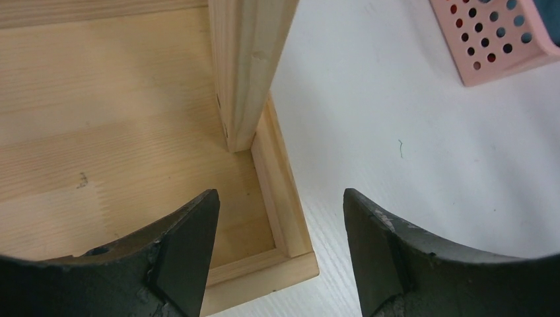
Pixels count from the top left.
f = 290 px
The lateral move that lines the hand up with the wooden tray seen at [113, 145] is 0.122 metres to the left.
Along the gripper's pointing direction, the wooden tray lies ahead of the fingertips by 0.059 metres.
